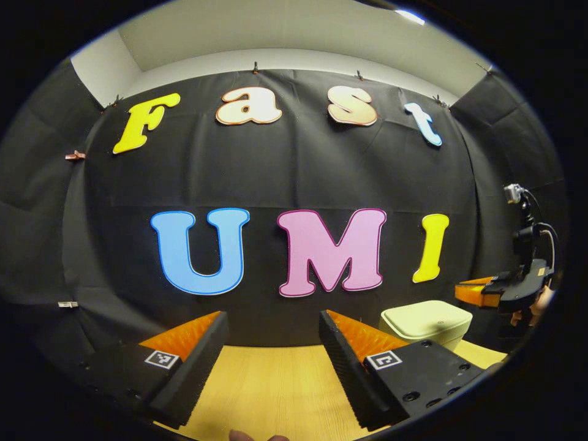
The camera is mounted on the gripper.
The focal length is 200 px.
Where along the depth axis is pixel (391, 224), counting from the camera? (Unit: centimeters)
63.7cm

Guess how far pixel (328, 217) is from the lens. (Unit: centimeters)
61.4cm

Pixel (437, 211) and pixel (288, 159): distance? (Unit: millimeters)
648mm

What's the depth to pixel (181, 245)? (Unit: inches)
21.5in

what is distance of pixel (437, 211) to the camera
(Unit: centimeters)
66.5cm

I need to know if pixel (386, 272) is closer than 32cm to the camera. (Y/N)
N

